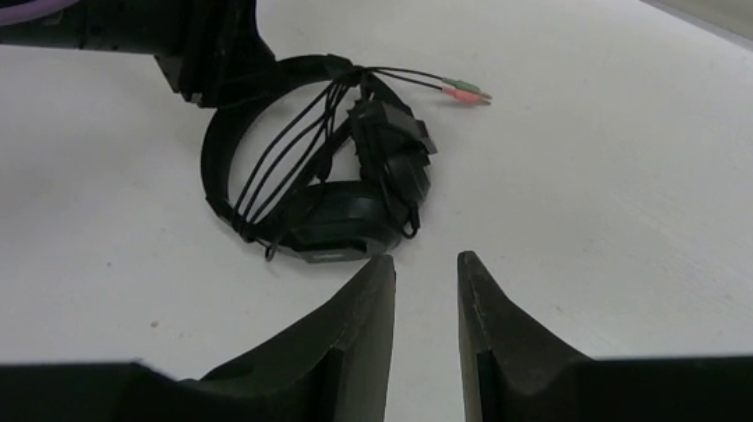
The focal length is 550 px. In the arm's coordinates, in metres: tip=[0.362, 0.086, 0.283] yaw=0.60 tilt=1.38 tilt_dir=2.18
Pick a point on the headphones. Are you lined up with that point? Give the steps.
Headphones: pixel (324, 169)
Going straight down, the gripper lands at: (460, 407)
Error right in the image ~ -0.102 m
Error up in the image ~ 0.174 m
Image right, in the arm's axes = (cos(yaw), sin(yaw)) = (cos(0.60), sin(0.60)) = (0.825, 0.565)
Image up, in the arm's axes = (-sin(yaw), cos(yaw)) = (-0.565, 0.825)
Move = error right * image right + error up * image up = -0.102 * (0.825, 0.565) + 0.174 * (-0.565, 0.825) = (-0.182, 0.086) m
Goal = tip + move = (0.362, 0.086) + (-0.182, 0.086) = (0.180, 0.172) m
Length of the move = sqrt((-0.182)**2 + 0.086**2) = 0.201 m
Lined up (within 0.02 m)? 0.201 >= 0.02, so no
